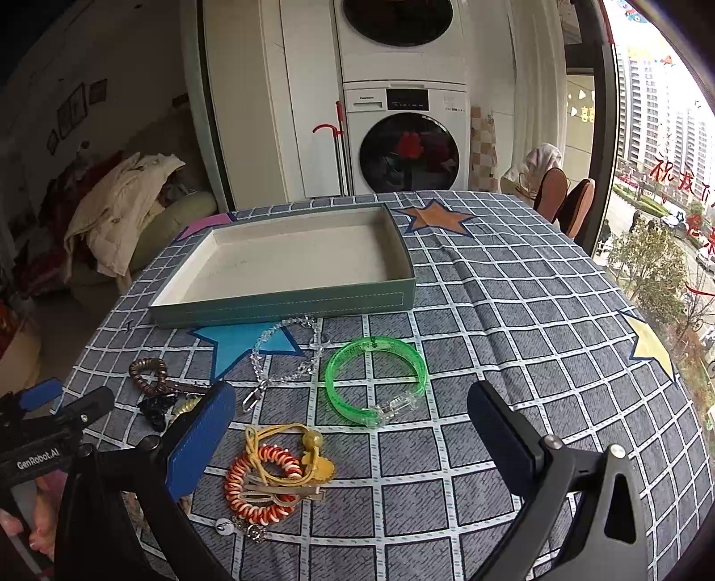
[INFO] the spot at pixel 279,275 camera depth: 32.3 centimeters
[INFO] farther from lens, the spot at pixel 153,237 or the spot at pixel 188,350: the spot at pixel 153,237
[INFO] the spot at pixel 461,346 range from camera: 21.7 centimeters
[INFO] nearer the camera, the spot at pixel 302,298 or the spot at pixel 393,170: the spot at pixel 302,298
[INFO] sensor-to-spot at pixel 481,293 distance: 26.4 centimeters
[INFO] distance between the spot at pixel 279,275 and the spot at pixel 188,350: 13.9 centimeters
